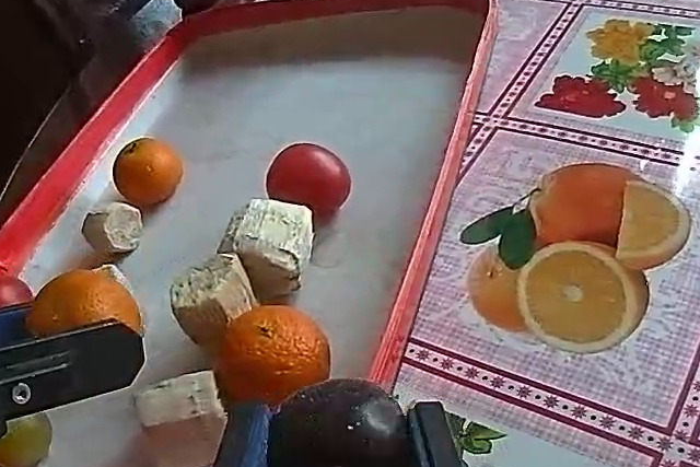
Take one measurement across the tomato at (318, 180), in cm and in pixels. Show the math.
Physical span ≈ 3.4 cm
Edges: (273, 161), (348, 194)
Span in the image = sqrt((348 - 273)^2 + (194 - 161)^2) = 82 px
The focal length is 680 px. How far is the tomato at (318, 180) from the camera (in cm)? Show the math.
Depth = focal length * physical span / span in the image = 680 * 3.4 / 82 = 28.2 cm
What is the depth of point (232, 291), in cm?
22.3
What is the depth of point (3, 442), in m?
0.221
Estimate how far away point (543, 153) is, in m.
0.274
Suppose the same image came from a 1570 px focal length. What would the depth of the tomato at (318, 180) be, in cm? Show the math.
Depth = focal length * physical span / span in the image = 1570 * 3.4 / 82 = 65.1 cm
